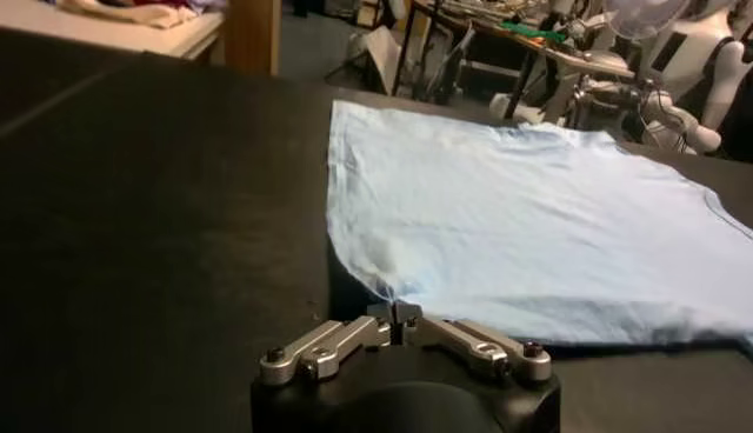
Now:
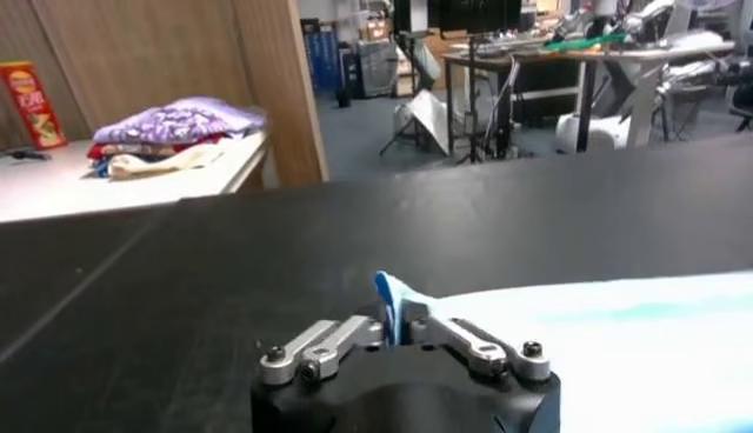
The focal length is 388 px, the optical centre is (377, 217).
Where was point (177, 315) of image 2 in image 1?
[155, 135]
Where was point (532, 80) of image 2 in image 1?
[482, 51]
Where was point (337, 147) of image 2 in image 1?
[281, 56]
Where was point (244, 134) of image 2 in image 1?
[203, 10]
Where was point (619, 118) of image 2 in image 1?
[539, 110]
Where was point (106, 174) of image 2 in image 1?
[53, 1]
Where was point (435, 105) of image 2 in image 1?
[391, 45]
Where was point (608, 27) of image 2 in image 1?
[558, 25]
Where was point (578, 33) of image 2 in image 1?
[534, 21]
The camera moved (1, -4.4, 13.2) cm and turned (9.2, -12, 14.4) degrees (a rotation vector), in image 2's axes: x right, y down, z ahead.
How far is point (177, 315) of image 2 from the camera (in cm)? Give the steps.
Same point in image 1: (155, 135)
Lens distortion: small
With the camera's turn undone = (155, 135) rotated by (-9.2, 12, -14.4) degrees = (249, 245)
Parallax in x = 249 - 177 = 72 px
Pixels from centre = 249 - 377 = -128 px
Depth = (focal length * move right - pixels from centre * move ahead) / parallax = (388 * 1 - (-128) * 13.2) / 72 = (388 - (-1689.6)) / 72 = 2077.6 / 72 = 28.9 cm
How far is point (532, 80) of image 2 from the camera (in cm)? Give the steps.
Same point in image 1: (482, 51)
Lens distortion: small
With the camera's turn undone = (482, 51) rotated by (-9.2, 12, -14.4) degrees = (527, 81)
Parallax in x = 527 - 532 = -5 px, too small to triangulate
Depth by eye ~ 367.1 cm
